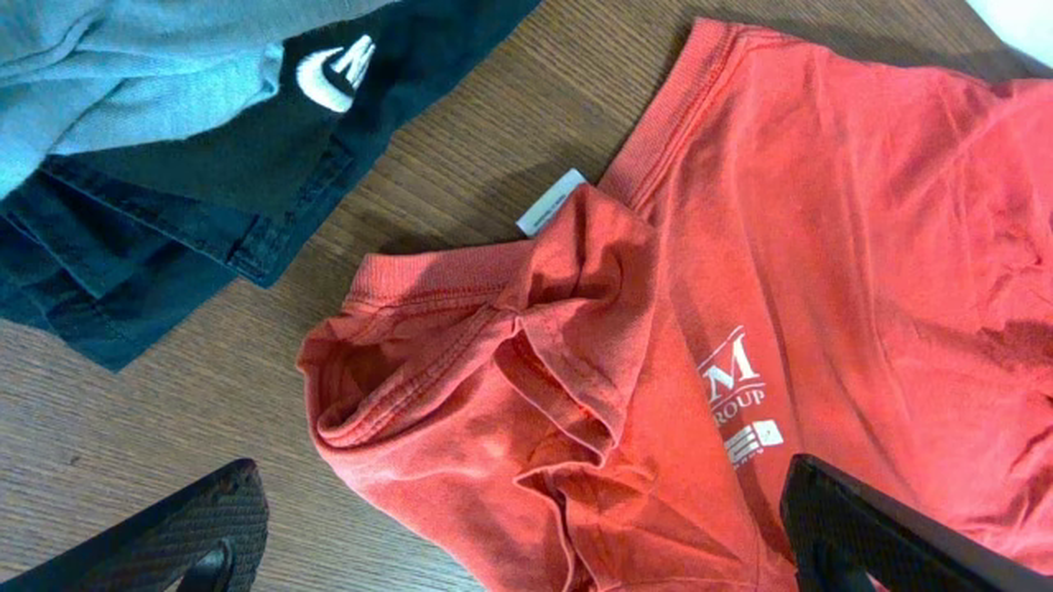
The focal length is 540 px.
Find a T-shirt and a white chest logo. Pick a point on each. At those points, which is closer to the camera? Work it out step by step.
T-shirt: at (769, 303), depth ≈ 25.4 cm
White chest logo: at (323, 92), depth ≈ 14.7 cm
Depths: 14.7 < 25.4
Answer: white chest logo
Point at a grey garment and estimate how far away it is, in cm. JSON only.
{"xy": [129, 73], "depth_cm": 11.4}
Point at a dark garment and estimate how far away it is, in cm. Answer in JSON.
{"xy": [122, 252], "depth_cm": 15.5}
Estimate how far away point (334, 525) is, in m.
0.213
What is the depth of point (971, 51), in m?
0.267
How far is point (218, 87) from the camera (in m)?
0.122
